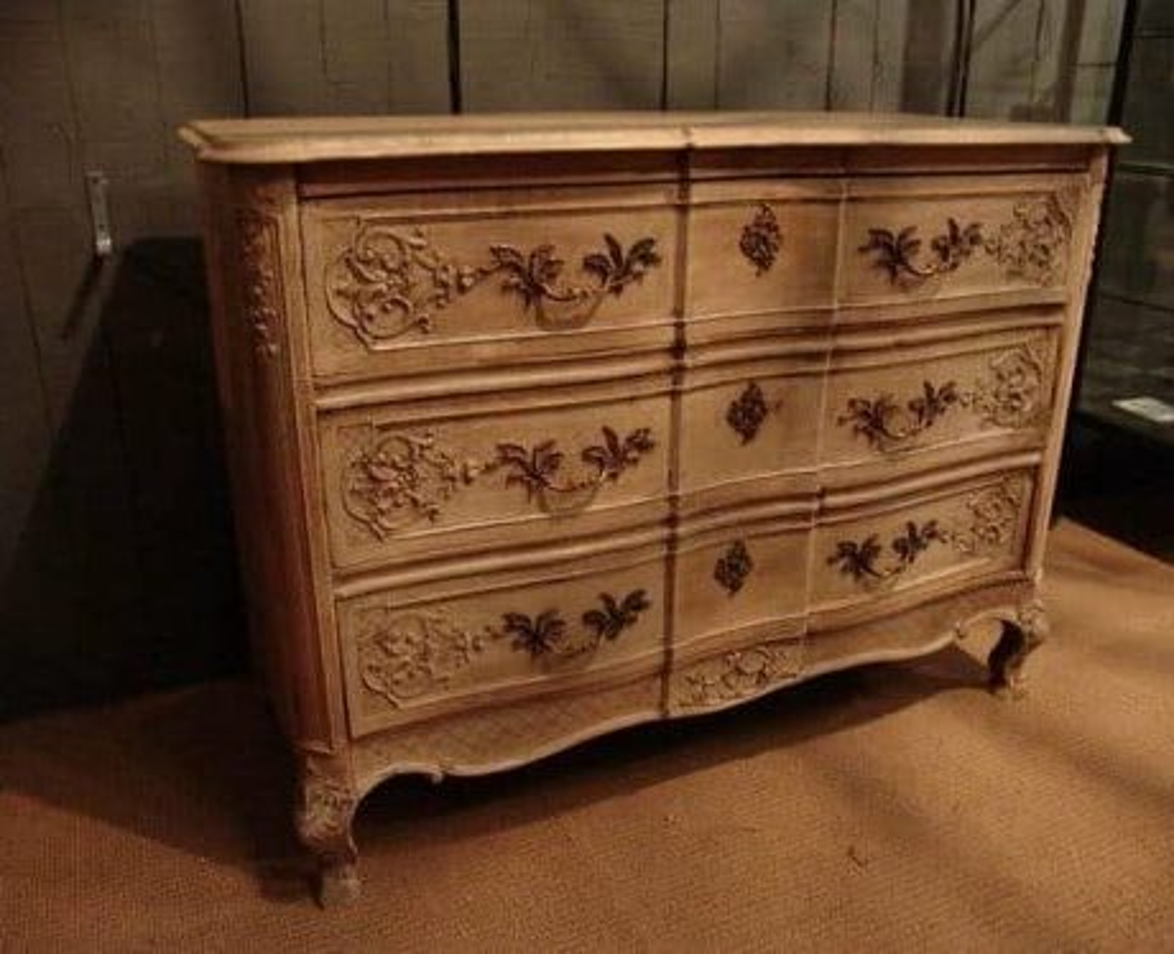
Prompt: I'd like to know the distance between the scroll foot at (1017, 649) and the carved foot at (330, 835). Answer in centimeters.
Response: 110.6 centimeters.

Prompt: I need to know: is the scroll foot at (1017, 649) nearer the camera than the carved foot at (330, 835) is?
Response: No.

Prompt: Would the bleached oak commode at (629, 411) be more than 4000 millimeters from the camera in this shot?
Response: No.

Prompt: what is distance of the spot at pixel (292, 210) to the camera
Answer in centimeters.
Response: 182.6 centimeters.

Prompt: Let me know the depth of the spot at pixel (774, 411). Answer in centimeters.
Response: 216.9 centimeters.

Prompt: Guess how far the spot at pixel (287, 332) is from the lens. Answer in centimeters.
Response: 186.5 centimeters.

